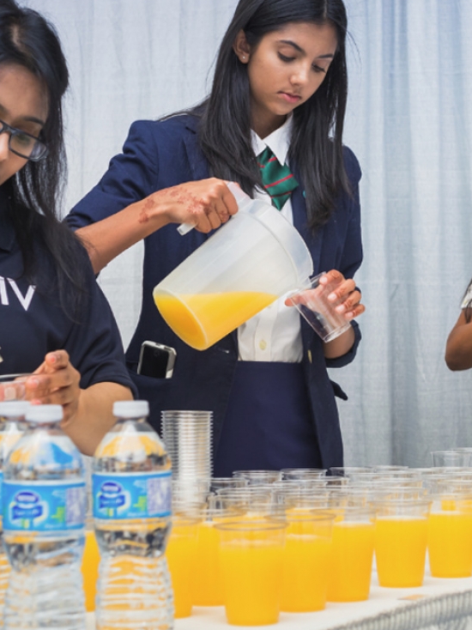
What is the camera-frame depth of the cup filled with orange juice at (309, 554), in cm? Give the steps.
Edges: (309, 509), (303, 611)
Real size across the line of sight: about 11.7 cm
Size in pixels = sqrt((309 - 303)^2 + (611 - 509)^2) = 102 px
Focal length: about 1040 px
Depth = focal length * real size / size in pixels = 1040 * 11.7 / 102 = 119.3 cm
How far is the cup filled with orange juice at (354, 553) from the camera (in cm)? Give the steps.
Edges: (355, 505), (348, 601)
Real size across the line of sight: about 11.6 cm
Size in pixels = sqrt((355 - 348)^2 + (601 - 505)^2) = 96 px
Depth = focal length * real size / size in pixels = 1040 * 11.6 / 96 = 125.7 cm
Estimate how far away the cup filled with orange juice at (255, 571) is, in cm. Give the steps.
Edges: (250, 518), (250, 625)
Real size across the line of sight: about 11.6 cm
Size in pixels = 625 - 518 = 107 px
Depth = focal length * real size / size in pixels = 1040 * 11.6 / 107 = 112.7 cm
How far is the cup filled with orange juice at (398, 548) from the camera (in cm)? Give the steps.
Edges: (403, 498), (399, 587)
Real size across the line of sight: about 11.3 cm
Size in pixels = sqrt((403 - 399)^2 + (587 - 498)^2) = 89 px
Depth = focal length * real size / size in pixels = 1040 * 11.3 / 89 = 132.0 cm
